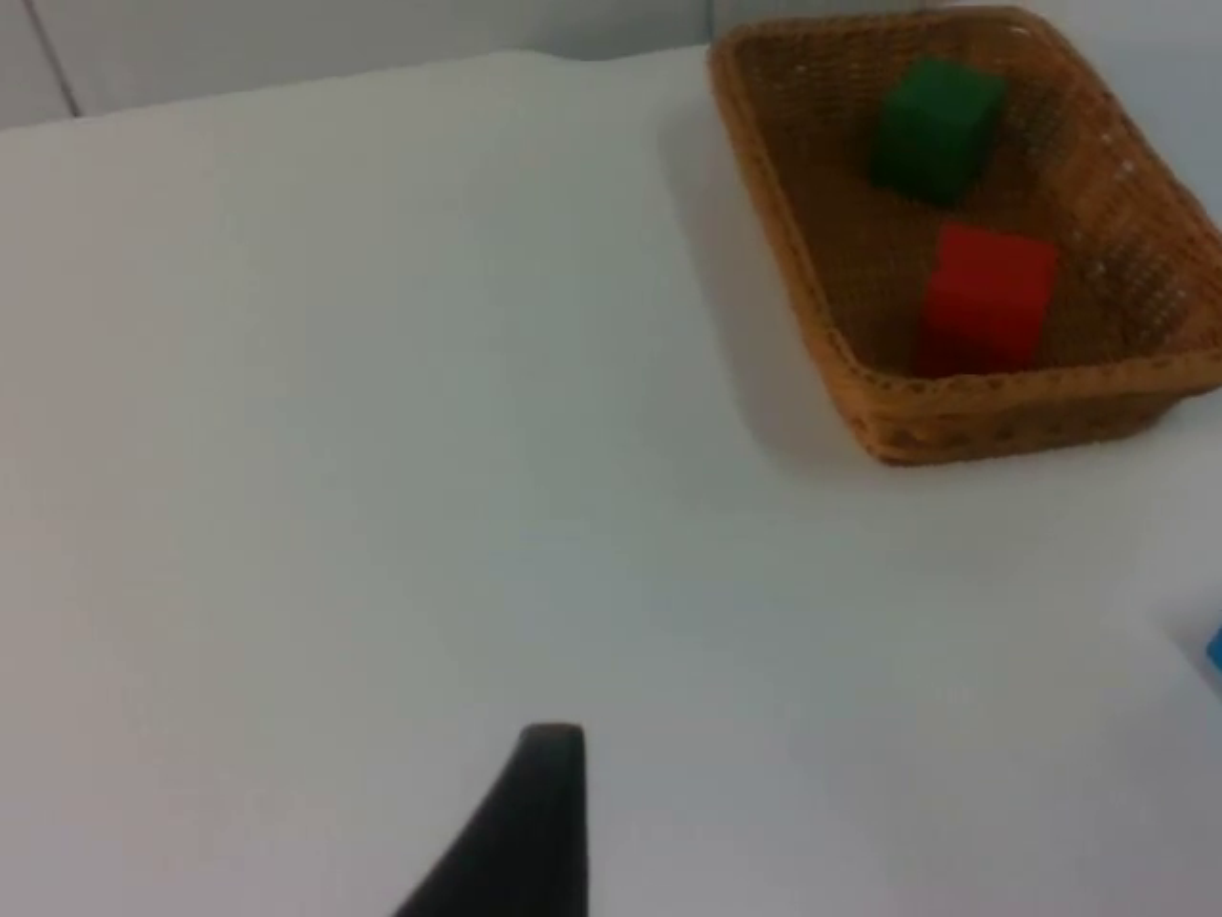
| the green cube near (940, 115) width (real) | 6.2 cm |
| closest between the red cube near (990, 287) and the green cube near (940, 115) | the red cube |
